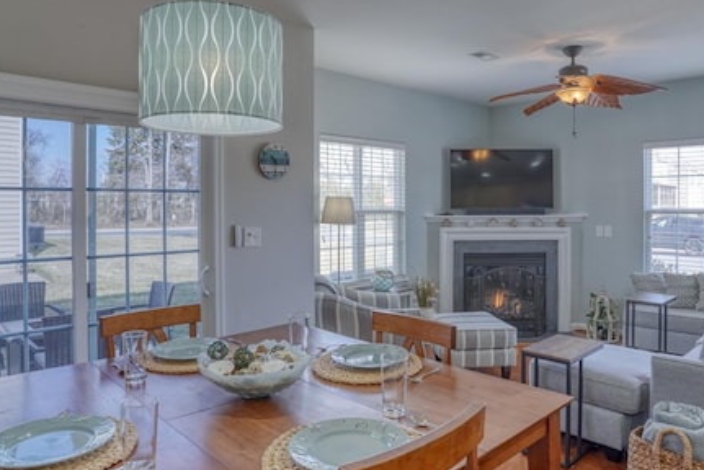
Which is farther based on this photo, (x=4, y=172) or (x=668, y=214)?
(x=668, y=214)

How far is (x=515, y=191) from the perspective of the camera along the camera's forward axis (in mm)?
5913

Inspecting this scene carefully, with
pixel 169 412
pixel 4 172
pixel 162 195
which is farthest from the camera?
pixel 162 195

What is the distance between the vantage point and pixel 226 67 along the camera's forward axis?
4.60ft

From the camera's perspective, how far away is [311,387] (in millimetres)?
1721

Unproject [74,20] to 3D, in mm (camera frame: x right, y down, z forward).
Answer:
(-1395, -1086, 2615)

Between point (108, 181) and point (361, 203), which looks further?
point (361, 203)

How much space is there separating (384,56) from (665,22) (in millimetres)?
2061

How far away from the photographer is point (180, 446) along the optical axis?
4.37 feet

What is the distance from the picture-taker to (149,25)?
145cm

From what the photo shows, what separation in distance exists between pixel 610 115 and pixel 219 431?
18.1 ft

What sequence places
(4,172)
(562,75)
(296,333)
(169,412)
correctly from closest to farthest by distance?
(169,412)
(296,333)
(4,172)
(562,75)

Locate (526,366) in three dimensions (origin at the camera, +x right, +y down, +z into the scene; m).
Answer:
(1.05, 0.78, 3.10)

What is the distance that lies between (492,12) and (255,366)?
272 centimetres

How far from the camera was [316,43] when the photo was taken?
396cm

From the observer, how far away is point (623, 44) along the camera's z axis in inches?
151

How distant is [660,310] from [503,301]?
1.67m

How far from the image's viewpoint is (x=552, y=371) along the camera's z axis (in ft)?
10.2

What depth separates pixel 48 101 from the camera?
2533 millimetres

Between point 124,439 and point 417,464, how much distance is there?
0.78 metres

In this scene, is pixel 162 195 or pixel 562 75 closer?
pixel 162 195

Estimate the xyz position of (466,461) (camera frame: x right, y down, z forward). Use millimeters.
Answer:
(257, 503, 1171)

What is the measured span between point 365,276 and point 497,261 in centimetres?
158
